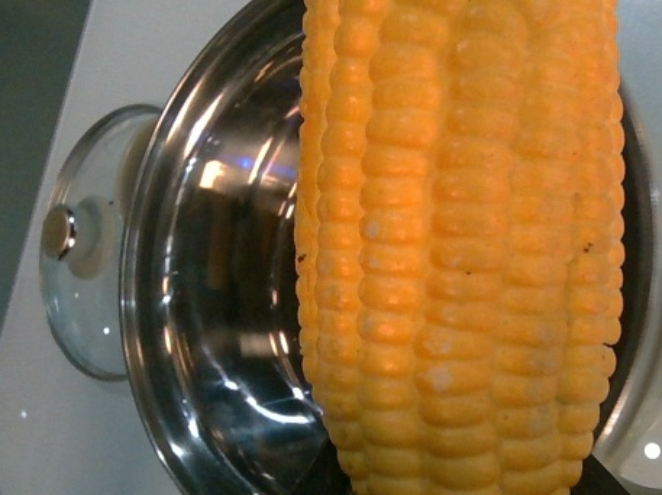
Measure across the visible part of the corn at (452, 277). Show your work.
Actual size ~ 4.1 cm
Opposite edges: (299, 277), (620, 277)
Size in the image = 620 - 299 = 321 px
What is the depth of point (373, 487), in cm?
7.1
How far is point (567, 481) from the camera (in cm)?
7.1
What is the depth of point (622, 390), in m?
0.165
